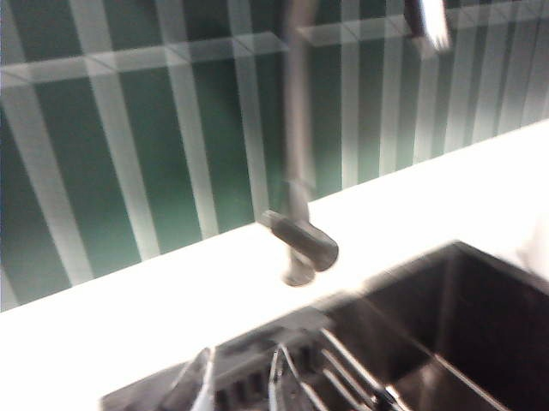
<question>Compute the depth of the spot at pixel (x=476, y=238) in camera coordinates. In inches, please. Round it. Answer in JSON.</question>
<answer>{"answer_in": 23}</answer>
<question>Which is further off, the spot at pixel (x=378, y=93) or the spot at pixel (x=123, y=197)? Answer in JSON.</question>
<answer>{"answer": "spot at pixel (x=378, y=93)"}</answer>
<question>which of the spot at pixel (x=271, y=276) and the spot at pixel (x=76, y=208) does the camera see from farther away
Answer in JSON.</question>
<answer>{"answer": "spot at pixel (x=271, y=276)"}</answer>
<question>What's the camera's distance to the spot at pixel (x=87, y=166), in inches? Round it. Answer in JSON.</question>
<answer>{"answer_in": 16}</answer>
<question>distance camera the spot at pixel (x=176, y=167)
In inches, please. Round it. Answer in JSON.</question>
<answer>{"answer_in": 18}</answer>
